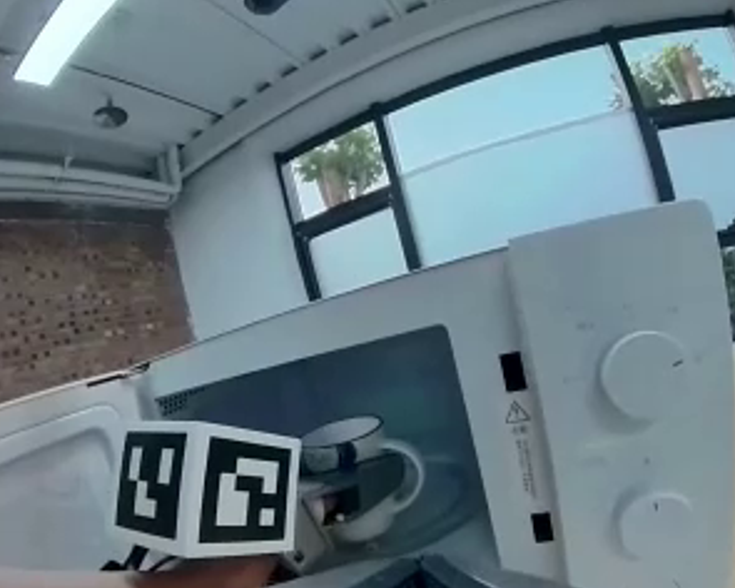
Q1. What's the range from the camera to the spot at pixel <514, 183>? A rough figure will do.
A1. 233 cm

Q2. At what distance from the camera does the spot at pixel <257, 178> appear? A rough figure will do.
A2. 305 cm

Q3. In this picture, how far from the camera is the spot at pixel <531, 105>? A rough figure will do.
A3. 227 cm

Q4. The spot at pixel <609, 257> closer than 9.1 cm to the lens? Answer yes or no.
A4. no

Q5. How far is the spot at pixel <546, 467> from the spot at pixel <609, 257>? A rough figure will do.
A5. 12 cm

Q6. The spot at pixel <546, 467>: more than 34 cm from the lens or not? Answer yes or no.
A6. no

